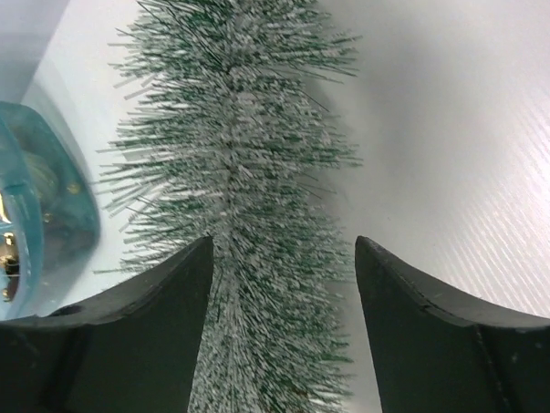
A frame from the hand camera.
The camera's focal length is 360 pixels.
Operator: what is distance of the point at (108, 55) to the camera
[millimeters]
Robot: 326 mm.
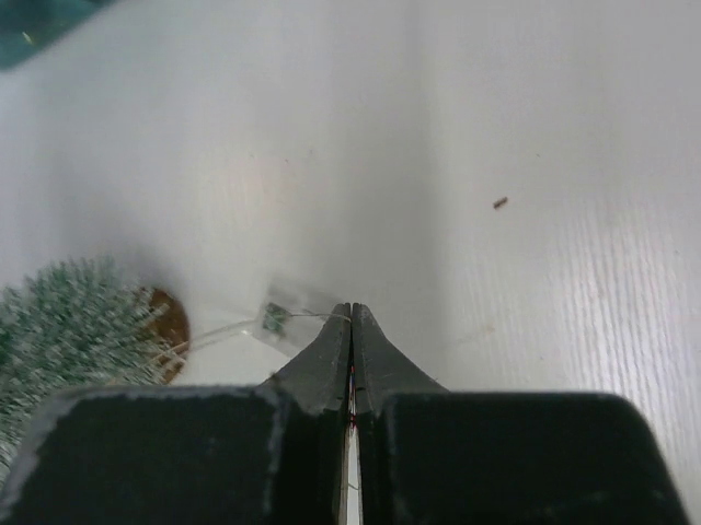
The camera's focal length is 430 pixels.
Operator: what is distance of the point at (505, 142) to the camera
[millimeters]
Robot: 264 mm.
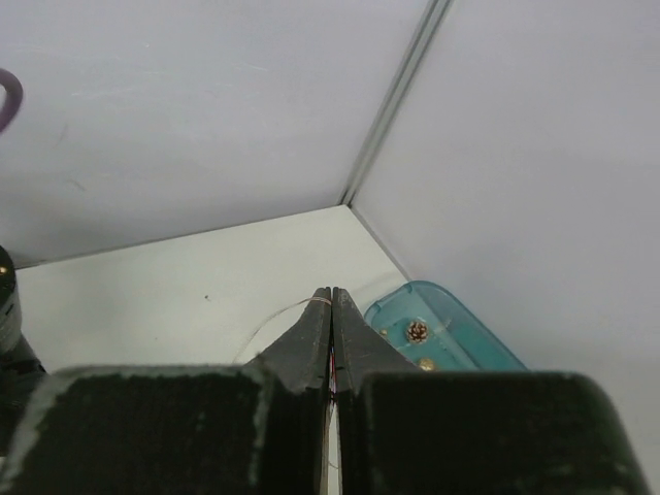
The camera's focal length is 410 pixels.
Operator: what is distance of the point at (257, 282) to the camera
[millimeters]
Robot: 786 mm.
